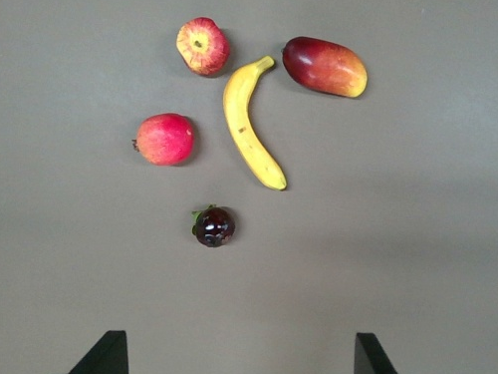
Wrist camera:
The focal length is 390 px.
**what is distance of the banana to the camera**
The depth at the banana is 53.5 centimetres.

**Determine the axial distance between the fingertips and the apple at <203, 47>.**
Along where the gripper points, the separation between its tips and the apple at <203, 47> is 36.1 centimetres.

**left/right distance from the fingertips to the banana**
The TCP must translate sideways to align with the banana, by 2.5 centimetres to the left.

**Relative to the TCP, is the apple at <203, 47> off to the right? Reply YES or NO.**
NO

**In the image, to point at the apple at <203, 47>, up or down for the end effector?**
For pointing at the apple at <203, 47>, the required shift in the wrist image is up.

**Up or down, in the image from the gripper's camera, to point the fingers at the banana?**
Aiming the end effector at the banana requires, in the camera image, a move up.

